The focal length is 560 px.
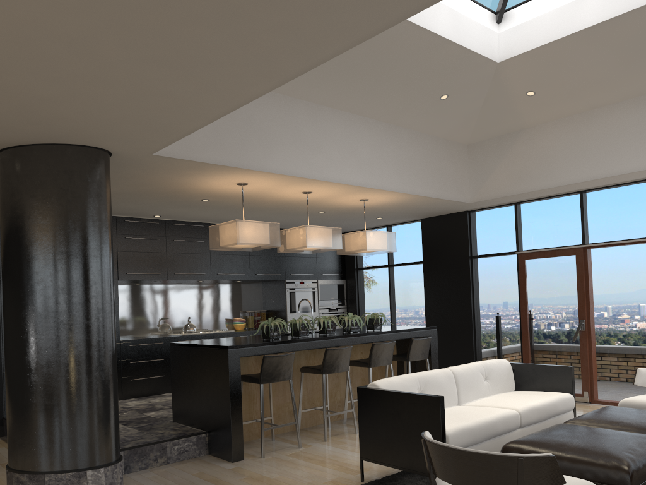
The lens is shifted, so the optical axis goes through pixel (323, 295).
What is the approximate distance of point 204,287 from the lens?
9.22 m

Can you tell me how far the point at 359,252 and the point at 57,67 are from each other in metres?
4.76

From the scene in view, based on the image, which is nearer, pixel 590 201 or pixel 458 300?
pixel 590 201

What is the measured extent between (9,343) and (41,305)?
0.43 m

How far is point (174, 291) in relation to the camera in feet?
29.1

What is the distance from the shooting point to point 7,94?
330 centimetres

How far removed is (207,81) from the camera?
3.23m

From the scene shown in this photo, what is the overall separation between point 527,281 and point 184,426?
4.96m

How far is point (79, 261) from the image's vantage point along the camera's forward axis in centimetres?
433

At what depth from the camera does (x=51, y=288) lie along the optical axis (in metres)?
4.28

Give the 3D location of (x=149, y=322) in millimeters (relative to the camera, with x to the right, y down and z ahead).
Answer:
(-2667, 407, 8578)

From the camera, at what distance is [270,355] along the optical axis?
5.27 m

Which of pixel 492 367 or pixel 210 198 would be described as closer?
pixel 492 367

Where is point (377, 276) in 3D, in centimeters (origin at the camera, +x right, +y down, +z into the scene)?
(98, -34, 996)

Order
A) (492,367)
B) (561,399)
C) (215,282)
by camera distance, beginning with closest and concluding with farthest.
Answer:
(561,399)
(492,367)
(215,282)

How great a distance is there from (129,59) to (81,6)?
52cm

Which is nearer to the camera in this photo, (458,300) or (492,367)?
(492,367)

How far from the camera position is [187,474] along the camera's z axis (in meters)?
4.79

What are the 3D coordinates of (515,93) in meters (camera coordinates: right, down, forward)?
(2.23, -2.35, 6.47)

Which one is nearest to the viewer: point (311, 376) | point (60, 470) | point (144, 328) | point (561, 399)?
point (60, 470)

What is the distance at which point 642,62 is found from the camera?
560 centimetres

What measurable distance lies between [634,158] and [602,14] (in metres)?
1.72

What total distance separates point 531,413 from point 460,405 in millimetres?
610
